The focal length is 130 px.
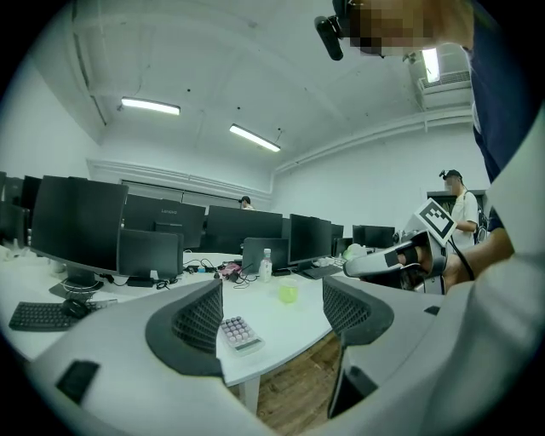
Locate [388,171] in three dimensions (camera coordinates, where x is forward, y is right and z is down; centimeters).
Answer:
(182.5, 211.2, -81.6)

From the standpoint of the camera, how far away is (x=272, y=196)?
4.353 meters

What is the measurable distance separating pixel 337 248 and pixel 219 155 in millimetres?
3613

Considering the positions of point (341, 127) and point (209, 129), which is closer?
point (341, 127)

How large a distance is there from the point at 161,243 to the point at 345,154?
3.358 meters

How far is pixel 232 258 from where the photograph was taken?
3.625 feet

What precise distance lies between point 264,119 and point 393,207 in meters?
3.165

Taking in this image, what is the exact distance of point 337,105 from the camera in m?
1.848

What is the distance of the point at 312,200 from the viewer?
10.312 feet

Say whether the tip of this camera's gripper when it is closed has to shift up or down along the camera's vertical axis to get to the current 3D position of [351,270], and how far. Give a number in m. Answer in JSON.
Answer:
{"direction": "down", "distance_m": 0.026}

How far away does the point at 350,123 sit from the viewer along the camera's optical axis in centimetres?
218.3

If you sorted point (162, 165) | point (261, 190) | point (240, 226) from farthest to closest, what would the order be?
point (261, 190) > point (162, 165) > point (240, 226)

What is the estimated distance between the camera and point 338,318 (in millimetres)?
66

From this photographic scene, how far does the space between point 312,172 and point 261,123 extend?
1.776 metres

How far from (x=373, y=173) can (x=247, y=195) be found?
3.282 m

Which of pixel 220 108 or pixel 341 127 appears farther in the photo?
pixel 341 127

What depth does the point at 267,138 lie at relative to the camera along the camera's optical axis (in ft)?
10.161

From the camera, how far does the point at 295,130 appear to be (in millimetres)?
2775

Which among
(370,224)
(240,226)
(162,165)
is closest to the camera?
(240,226)

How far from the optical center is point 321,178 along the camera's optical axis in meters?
2.990

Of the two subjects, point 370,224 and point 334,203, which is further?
point 334,203

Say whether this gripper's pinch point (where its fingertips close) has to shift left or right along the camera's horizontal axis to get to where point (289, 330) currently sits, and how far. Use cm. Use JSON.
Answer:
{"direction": "right", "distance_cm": 4.3}

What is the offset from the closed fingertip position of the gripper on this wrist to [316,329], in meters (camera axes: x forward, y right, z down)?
(0.237, 0.139, 0.339)

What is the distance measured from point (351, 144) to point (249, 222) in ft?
8.687

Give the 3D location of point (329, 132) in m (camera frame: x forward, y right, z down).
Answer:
(2.655, 1.363, -2.033)

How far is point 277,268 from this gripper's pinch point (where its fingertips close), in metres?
0.867

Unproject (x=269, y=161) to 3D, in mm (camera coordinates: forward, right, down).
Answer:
(4148, -147, -1850)
